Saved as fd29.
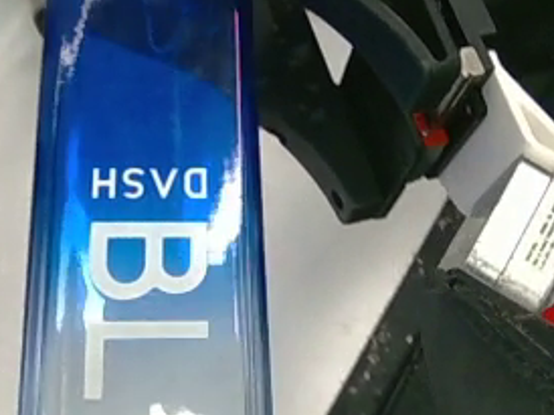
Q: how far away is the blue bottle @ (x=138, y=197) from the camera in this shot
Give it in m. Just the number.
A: 0.201
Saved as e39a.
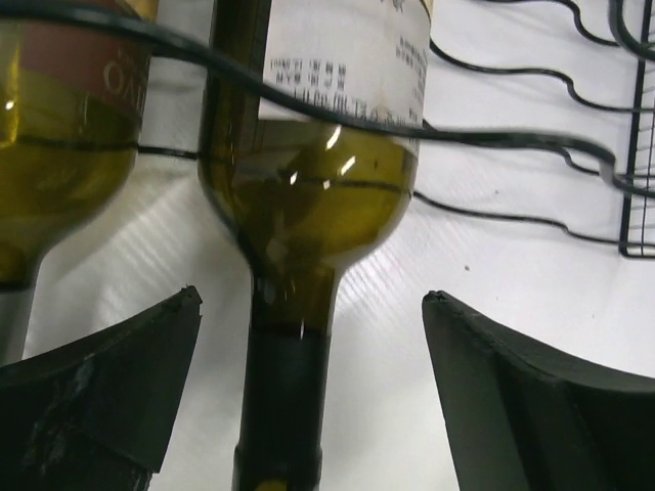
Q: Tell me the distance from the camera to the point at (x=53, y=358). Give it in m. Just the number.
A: 0.085
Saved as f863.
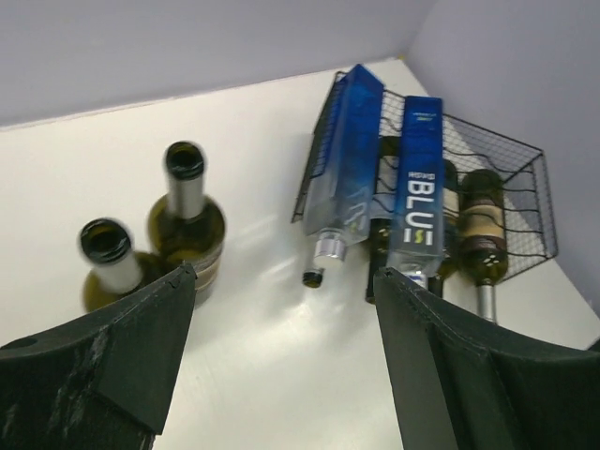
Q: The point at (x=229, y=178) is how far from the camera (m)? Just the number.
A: 0.595
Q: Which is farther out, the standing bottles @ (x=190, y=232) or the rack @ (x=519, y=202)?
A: rack
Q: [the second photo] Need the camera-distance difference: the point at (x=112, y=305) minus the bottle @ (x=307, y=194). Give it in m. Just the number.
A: 0.053
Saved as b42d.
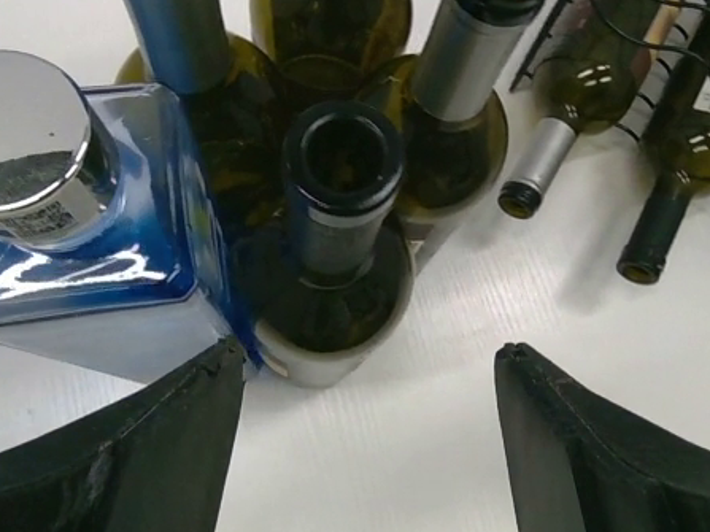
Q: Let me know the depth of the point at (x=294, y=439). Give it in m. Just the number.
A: 0.409
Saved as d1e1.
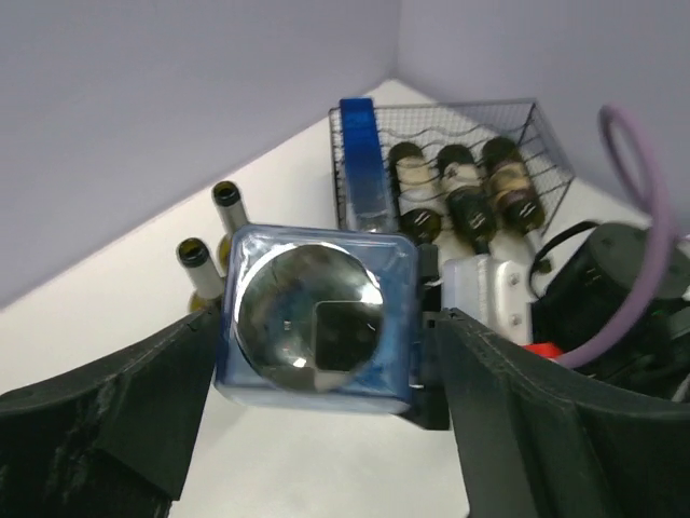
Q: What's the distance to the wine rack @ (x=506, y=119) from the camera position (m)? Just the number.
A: 0.911
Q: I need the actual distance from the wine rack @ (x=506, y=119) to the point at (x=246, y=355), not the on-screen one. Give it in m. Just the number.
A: 0.930
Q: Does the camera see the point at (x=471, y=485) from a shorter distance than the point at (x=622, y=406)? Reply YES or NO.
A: NO
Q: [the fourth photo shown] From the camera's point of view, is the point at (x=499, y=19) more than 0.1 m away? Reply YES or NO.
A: YES
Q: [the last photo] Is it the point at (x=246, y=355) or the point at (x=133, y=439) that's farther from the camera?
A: point at (x=246, y=355)
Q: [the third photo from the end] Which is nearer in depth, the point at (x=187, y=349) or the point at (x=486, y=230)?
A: point at (x=187, y=349)
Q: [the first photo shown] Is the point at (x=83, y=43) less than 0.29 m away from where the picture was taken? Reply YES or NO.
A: YES
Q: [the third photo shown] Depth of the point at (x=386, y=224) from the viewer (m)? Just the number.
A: 0.535
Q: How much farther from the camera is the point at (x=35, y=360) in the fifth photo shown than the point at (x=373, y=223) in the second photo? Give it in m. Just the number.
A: 0.521
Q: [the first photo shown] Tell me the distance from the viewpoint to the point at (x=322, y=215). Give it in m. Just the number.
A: 0.580
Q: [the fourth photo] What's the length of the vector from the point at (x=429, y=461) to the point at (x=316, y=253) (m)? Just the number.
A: 0.276
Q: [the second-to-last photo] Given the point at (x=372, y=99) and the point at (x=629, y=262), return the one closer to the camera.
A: point at (x=372, y=99)
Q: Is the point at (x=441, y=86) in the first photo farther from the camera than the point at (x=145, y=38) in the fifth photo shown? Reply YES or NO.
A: NO
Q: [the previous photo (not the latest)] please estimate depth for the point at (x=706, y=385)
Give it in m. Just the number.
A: 0.446
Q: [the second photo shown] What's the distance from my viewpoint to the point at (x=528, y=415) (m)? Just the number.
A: 0.076
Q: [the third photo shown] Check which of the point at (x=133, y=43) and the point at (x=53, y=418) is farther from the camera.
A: point at (x=133, y=43)
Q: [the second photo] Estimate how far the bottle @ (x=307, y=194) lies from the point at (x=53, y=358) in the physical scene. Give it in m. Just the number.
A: 0.070
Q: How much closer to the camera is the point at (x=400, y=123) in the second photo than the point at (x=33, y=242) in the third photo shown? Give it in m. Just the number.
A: 0.363
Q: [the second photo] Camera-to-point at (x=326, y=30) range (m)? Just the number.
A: 0.101
